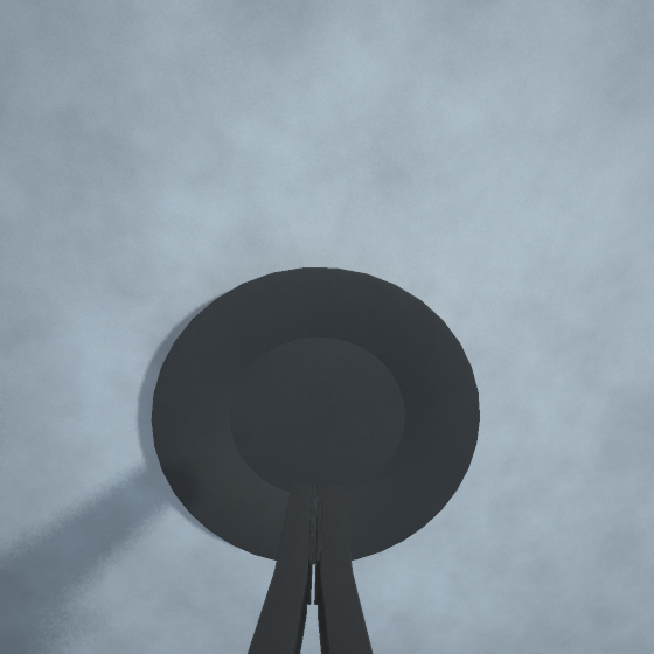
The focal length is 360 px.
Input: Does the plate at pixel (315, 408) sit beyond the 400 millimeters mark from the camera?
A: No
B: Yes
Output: A: No
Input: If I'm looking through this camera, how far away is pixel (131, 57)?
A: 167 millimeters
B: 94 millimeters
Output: A: 167 millimeters
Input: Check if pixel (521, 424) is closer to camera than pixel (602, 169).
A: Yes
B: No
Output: B: No
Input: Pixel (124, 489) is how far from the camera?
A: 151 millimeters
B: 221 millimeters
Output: B: 221 millimeters
